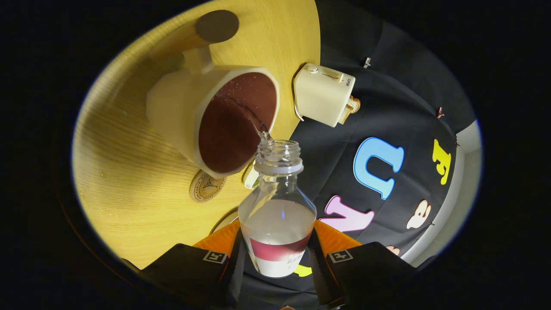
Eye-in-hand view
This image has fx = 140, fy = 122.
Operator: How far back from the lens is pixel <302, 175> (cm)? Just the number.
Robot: 66.1
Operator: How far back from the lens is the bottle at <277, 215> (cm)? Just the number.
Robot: 8.6
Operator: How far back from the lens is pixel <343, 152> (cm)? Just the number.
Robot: 64.2
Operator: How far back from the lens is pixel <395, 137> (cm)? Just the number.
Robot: 59.5
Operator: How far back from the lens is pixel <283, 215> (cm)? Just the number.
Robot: 8.6
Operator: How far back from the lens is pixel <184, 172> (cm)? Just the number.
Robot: 17.4
